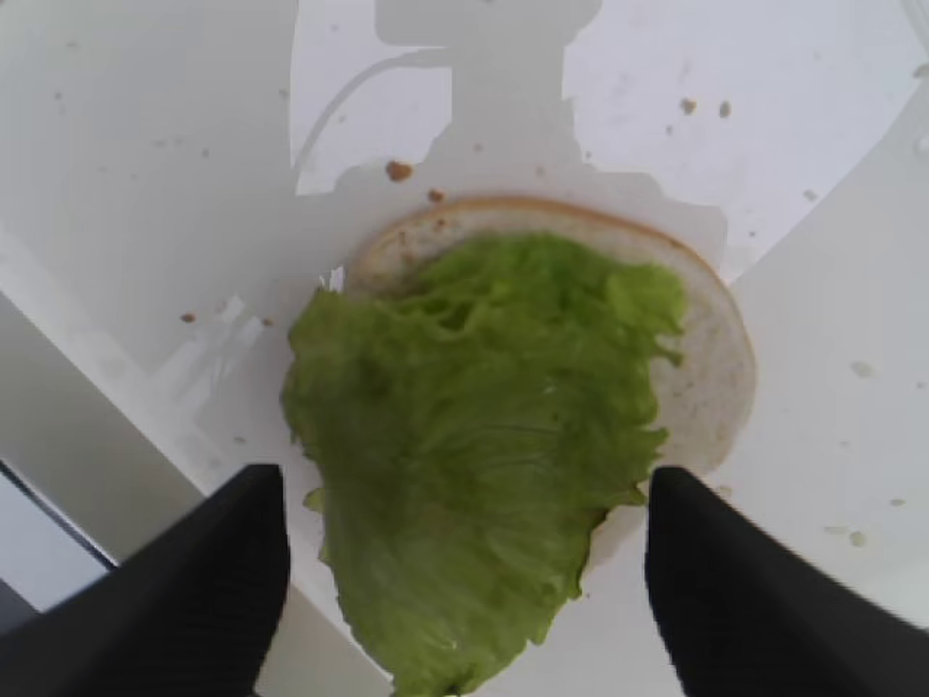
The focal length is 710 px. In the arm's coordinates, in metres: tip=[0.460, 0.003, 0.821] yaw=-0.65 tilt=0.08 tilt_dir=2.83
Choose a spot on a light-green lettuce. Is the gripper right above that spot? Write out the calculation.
Light-green lettuce: at (479, 437)
Where the gripper would land: (471, 482)
Offset right in the picture ≈ 0.001 m
Offset up in the picture ≈ 0.008 m
Picture right, in the arm's axes = (cos(yaw), sin(yaw)) = (cos(-0.65), sin(-0.65)) = (0.796, -0.605)
Picture up, in the arm's axes = (-sin(yaw), cos(yaw)) = (0.605, 0.796)
Move = offset right × picture right + offset up × picture up = 0.001 × (0.796, -0.605) + 0.008 × (0.605, 0.796) = (0.006, 0.006) m
Goal = tip + move = (0.460, 0.003) + (0.006, 0.006) = (0.466, 0.009) m
Distance to move = √(0.006² + 0.006²) = 0.008 m
Lined up (within 0.02 m)? 0.008 < 0.02, so yes
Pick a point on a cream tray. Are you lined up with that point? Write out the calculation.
Cream tray: at (813, 176)
Where the gripper would land: (471, 482)
Offset right in the picture ≈ 0.062 m
Offset up in the picture ≈ 0.050 m
Picture right, in the arm's axes = (cos(yaw), sin(yaw)) = (cos(-0.65), sin(-0.65)) = (0.796, -0.605)
Picture up, in the arm's axes = (-sin(yaw), cos(yaw)) = (0.605, 0.796)
Move = offset right × picture right + offset up × picture up = 0.062 × (0.796, -0.605) + 0.050 × (0.605, 0.796) = (0.080, 0.002) m
Goal = tip + move = (0.460, 0.003) + (0.080, 0.002) = (0.540, 0.005) m
Distance to move = √(0.080² + 0.002²) = 0.080 m
Lined up (within 0.02 m)? 0.080 ≥ 0.02, so no
